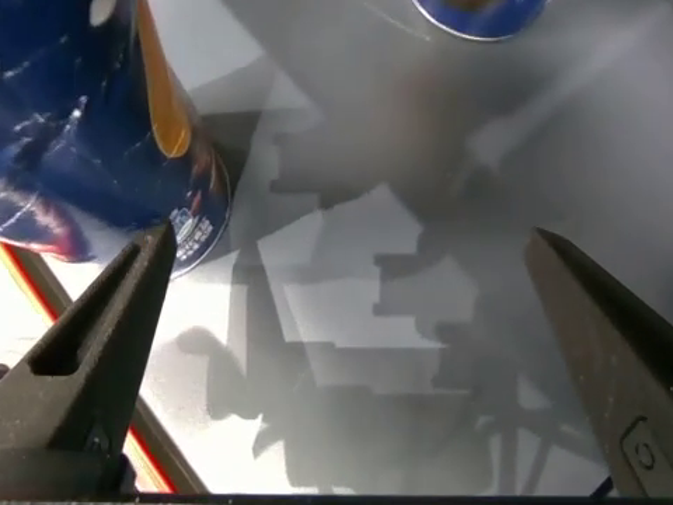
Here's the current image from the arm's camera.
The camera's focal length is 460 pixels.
Input: distance camera the spot at (443, 295)
[cm]
Output: 19
Input: what is distance between the spot at (310, 335) and the spot at (443, 295)
[cm]
Output: 6
Input: If you stretched a string from the spot at (114, 188) straight to the spot at (583, 328), how long would it be? [cm]
Output: 10
Input: Does the camera see the spot at (583, 328) at a greater distance than the spot at (170, 442)? Return a boolean.
Output: False
